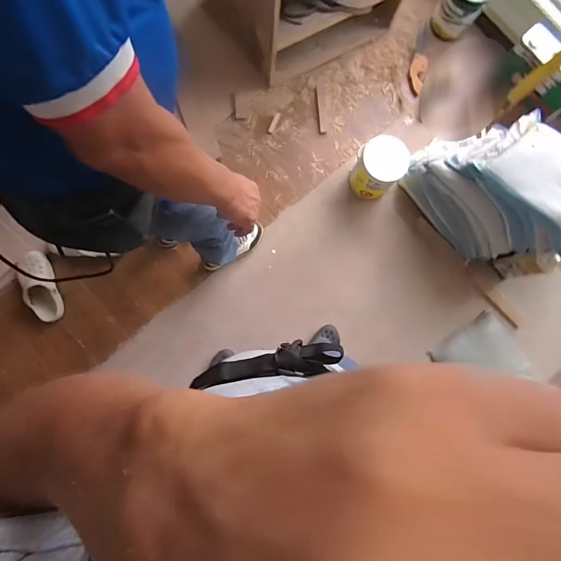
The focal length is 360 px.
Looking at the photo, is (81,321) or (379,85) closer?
(81,321)

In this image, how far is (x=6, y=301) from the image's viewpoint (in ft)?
4.458

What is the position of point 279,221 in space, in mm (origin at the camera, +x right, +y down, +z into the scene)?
(-3, -232, 1420)

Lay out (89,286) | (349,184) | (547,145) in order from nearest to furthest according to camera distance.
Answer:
(547,145), (89,286), (349,184)

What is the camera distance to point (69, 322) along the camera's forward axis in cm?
132.3

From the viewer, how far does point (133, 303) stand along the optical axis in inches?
53.00

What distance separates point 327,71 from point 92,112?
1440 millimetres

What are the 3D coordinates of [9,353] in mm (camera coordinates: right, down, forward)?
(-1028, 277, 1363)

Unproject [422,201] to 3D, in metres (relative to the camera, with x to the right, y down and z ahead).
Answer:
(0.553, -0.306, 1.399)

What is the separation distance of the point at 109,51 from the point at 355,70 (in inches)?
58.28

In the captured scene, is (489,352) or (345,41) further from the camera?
(345,41)

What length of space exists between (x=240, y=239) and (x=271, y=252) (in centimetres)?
15.2

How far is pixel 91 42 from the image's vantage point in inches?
10.08

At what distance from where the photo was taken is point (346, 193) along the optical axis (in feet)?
4.782

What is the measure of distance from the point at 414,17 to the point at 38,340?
199.0 centimetres

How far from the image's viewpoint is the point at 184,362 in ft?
4.498

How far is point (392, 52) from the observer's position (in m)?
1.490

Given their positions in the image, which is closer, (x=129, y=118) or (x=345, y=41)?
(x=129, y=118)

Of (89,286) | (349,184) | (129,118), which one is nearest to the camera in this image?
(129,118)

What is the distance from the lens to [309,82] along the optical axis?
4.849 feet

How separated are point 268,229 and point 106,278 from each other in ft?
2.039

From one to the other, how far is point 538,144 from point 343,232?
0.678 metres

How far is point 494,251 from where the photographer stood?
129.1 cm
